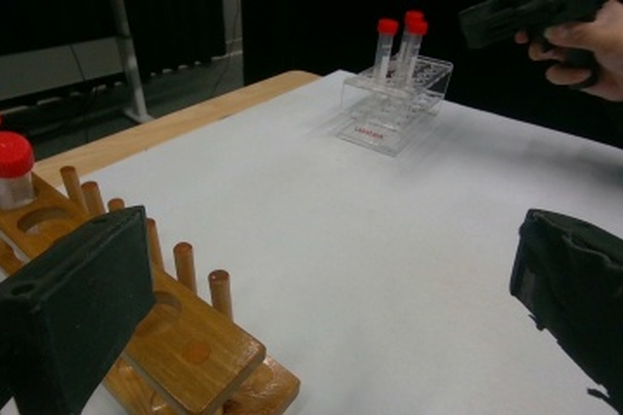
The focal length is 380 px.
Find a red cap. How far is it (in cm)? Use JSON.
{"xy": [4, 147], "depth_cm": 17.2}
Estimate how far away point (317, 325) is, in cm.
25.0
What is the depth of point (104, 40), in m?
1.576
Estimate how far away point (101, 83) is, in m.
2.069
